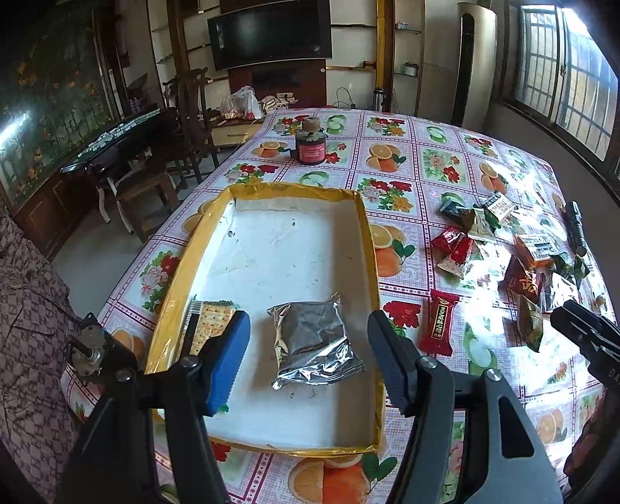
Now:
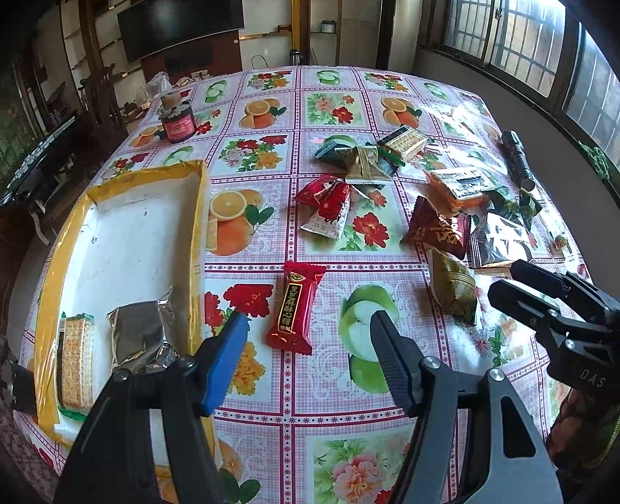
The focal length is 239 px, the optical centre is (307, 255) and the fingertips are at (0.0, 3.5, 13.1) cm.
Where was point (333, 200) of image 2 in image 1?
[461, 249]
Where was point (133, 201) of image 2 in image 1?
[277, 209]
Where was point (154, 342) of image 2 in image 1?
[336, 338]
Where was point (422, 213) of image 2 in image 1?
[514, 267]
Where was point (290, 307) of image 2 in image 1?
[441, 321]
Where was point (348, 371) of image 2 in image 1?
[467, 372]
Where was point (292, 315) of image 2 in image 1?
[442, 327]
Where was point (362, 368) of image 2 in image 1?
[475, 371]
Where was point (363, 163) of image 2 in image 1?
[479, 223]
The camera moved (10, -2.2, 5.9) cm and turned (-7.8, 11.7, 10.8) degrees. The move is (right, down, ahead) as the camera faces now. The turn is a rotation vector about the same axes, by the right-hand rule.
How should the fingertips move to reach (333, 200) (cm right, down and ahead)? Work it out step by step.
In image 1: (461, 249)
Lens distortion: too large to triangulate
Depth by eye ~ 20.9 cm
Right of the camera ~ 2.3 cm
Down from the camera ~ -5.0 cm
Offset = (right, down, depth) - fingertips = (2.3, -5.0, 20.9) - (0.0, 3.5, 13.1) = (2.3, -8.5, 7.8) cm
If I closed now, would that point be between the fingertips? no
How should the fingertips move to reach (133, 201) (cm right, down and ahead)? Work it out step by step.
In image 1: (277, 209)
Lens distortion: too large to triangulate
Depth by eye ~ 23.6 cm
Right of the camera ~ -21.8 cm
Down from the camera ~ -6.8 cm
Offset = (right, down, depth) - fingertips = (-21.8, -6.8, 23.6) - (0.0, 3.5, 13.1) = (-21.8, -10.3, 10.5) cm
If I closed now, would that point be between the fingertips? no
